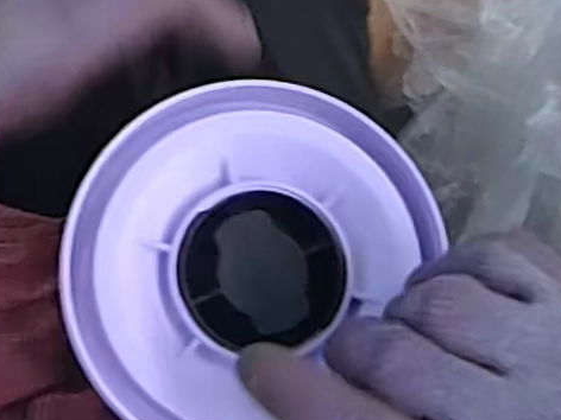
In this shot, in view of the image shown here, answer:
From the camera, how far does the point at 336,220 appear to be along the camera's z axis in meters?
0.278

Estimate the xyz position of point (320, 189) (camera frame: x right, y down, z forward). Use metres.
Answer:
(0.014, -0.007, 0.279)

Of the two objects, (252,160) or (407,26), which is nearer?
(252,160)

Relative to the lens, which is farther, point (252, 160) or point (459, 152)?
point (459, 152)

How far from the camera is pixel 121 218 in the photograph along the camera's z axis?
260 millimetres

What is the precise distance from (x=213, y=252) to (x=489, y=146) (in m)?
0.457

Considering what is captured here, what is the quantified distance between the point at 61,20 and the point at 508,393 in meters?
0.199

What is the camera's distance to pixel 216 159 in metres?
0.272

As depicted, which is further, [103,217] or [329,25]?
[329,25]

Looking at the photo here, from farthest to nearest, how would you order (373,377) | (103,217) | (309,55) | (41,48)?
(309,55), (41,48), (103,217), (373,377)

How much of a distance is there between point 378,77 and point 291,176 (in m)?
0.415

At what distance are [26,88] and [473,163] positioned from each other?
0.478m

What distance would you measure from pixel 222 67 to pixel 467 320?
6.60 inches

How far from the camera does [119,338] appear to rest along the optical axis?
0.826ft

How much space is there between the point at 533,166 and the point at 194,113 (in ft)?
1.236

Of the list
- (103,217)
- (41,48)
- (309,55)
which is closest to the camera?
(103,217)

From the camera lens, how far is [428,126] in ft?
2.270

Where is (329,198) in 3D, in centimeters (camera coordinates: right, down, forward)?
(1.7, -0.4, 27.8)

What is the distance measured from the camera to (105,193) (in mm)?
258

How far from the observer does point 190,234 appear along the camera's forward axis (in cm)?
26.4

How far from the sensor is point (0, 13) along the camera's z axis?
28.6 centimetres

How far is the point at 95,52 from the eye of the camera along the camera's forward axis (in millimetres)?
291

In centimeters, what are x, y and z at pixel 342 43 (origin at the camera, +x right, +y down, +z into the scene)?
(3.5, -9.3, 45.2)
